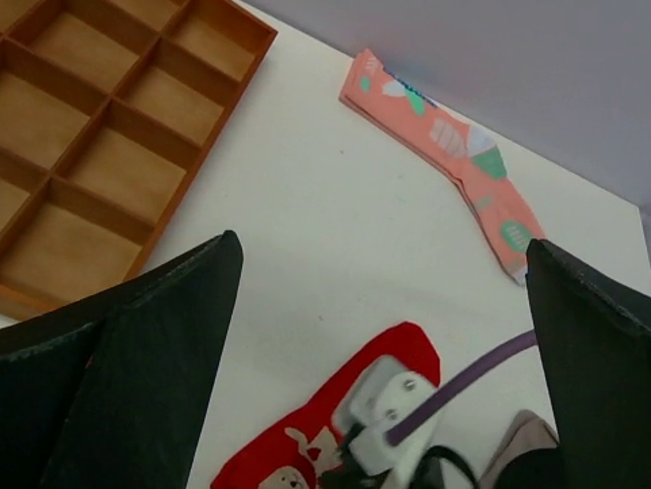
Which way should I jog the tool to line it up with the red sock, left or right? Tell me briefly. Left, as far as I can tell.
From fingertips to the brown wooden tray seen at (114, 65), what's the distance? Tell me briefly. 17.7 in in a straight line.
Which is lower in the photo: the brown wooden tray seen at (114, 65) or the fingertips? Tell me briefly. In the photo, the fingertips appear lower than the brown wooden tray seen at (114, 65).
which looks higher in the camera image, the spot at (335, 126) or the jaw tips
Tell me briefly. The spot at (335, 126) is higher in the camera image.
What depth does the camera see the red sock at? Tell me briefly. Roughly 17.0 in.
